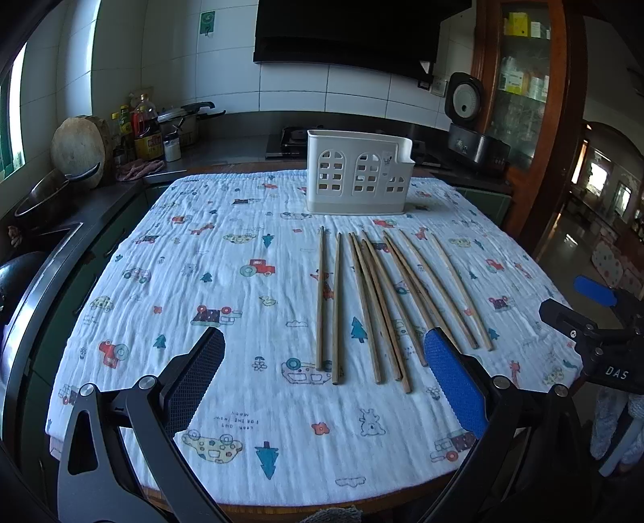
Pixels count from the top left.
The straight-line distance between the chopsticks at (383,305) and point (461,322) is 100 millimetres.
The straight-line distance between point (273,170) and point (208,266) is 405 millimetres.
The straight-line distance between point (242,466) and point (468,418) is 170 millimetres.
